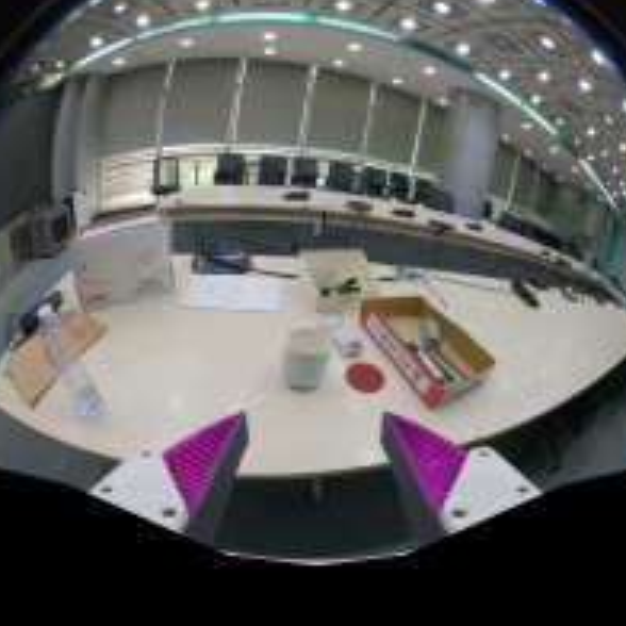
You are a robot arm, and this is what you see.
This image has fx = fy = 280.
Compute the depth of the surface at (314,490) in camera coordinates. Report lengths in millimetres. About 1033 mm.
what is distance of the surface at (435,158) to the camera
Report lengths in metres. About 5.679 m.
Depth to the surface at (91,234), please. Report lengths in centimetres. About 57.8 cm.
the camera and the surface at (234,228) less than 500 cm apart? Yes.
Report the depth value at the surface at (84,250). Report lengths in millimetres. About 539 mm.
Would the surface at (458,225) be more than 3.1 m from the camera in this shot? No.
